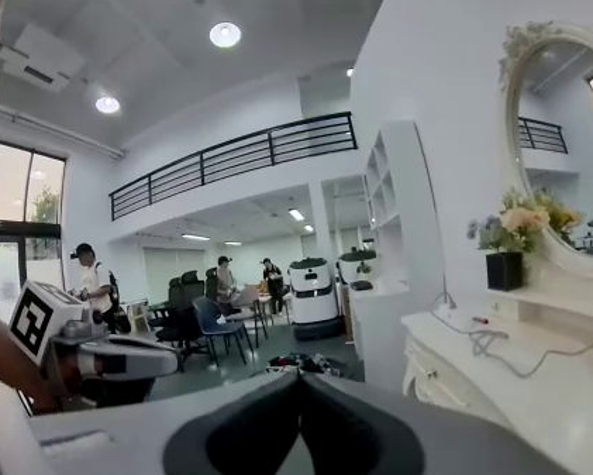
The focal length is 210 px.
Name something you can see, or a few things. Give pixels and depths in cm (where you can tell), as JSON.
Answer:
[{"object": "oval mirror", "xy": [582, 148]}, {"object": "flower pot", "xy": [500, 267], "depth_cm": 55.2}]

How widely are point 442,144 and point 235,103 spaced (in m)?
5.07

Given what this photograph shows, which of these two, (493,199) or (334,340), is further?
(334,340)

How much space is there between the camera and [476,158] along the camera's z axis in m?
0.81

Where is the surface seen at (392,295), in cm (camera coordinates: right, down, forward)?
(65.7, 38.5, 133.9)

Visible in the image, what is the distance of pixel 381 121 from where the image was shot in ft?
7.57

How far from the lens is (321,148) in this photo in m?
4.22

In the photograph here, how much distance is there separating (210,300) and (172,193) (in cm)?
336.3

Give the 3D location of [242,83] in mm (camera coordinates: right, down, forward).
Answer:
(-1268, -3681, 4553)

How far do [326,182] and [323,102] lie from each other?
2.13m

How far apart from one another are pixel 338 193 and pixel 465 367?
15.724 feet

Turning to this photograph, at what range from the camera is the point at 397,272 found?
1.99m

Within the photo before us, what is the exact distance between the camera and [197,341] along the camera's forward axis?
103.45 inches

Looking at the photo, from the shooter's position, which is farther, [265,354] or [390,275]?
[265,354]

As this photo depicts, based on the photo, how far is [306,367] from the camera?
1751mm

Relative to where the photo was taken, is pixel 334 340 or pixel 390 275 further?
pixel 334 340

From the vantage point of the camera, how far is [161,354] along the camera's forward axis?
18.4 cm

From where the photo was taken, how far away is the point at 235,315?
283.5cm
